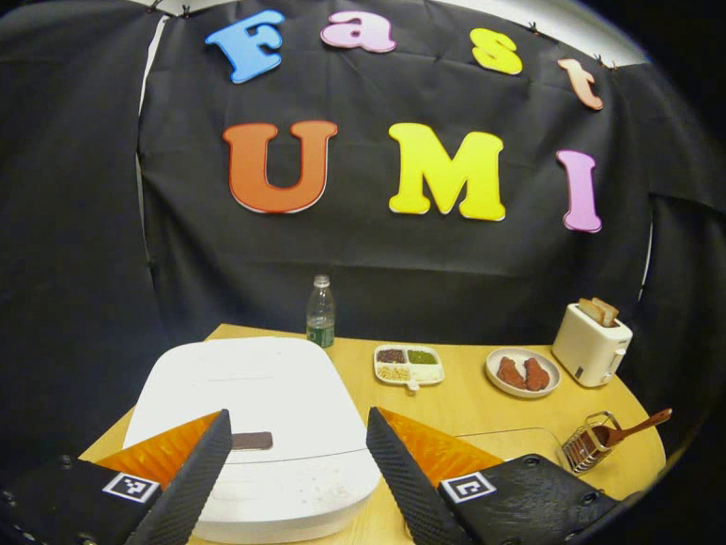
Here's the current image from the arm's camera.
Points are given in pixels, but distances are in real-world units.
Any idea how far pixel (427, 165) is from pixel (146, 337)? They're about 986 millimetres apart.
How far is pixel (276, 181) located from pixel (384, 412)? 732 millimetres
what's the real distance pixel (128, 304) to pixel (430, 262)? approx 861 millimetres
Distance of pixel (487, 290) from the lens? Somewhere near 828 millimetres.
